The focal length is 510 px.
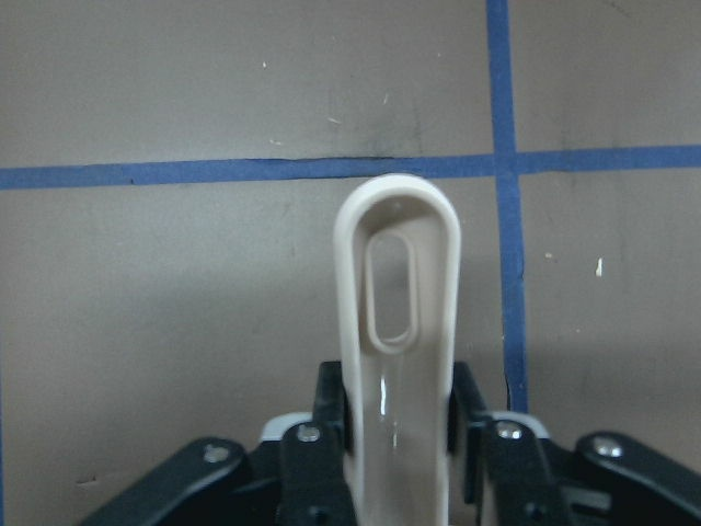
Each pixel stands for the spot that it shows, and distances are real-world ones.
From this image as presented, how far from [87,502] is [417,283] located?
0.636 feet

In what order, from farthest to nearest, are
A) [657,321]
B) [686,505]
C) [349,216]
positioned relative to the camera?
[657,321] > [349,216] > [686,505]

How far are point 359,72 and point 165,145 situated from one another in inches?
3.70

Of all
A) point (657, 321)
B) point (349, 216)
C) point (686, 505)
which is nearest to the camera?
point (686, 505)

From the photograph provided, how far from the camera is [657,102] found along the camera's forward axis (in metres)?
0.228

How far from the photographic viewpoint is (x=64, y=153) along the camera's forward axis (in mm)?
234

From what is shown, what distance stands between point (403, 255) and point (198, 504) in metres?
0.151

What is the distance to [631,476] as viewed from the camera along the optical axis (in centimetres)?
9.4

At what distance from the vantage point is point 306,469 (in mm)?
92

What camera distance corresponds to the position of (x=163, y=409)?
0.231 metres

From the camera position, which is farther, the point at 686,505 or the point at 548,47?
the point at 548,47

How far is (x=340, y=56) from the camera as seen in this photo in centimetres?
23.2

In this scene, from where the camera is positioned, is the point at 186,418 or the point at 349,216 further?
the point at 186,418

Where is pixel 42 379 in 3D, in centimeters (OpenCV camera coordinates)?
(-14.4, 5.4, 23.3)

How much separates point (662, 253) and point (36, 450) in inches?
11.64

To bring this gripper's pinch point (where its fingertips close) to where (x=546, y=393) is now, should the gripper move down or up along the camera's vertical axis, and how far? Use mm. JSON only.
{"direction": "down", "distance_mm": 20}

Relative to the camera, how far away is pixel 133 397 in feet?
0.760

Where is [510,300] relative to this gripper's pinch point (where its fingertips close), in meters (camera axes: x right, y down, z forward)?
(0.056, -0.021, 0.069)

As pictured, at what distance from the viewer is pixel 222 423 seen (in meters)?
0.230

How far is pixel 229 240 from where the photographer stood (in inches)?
9.13

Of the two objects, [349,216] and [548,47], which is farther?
[548,47]

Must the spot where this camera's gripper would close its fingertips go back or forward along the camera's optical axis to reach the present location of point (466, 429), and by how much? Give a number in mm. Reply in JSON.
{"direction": "back", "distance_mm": 35}

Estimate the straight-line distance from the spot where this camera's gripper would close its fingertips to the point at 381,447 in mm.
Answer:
22

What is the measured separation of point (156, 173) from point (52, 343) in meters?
0.091

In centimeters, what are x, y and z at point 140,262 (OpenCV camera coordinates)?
(-9.9, 0.0, 23.3)

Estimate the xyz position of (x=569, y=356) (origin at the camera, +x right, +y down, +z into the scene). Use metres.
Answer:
(0.093, 0.042, 0.227)
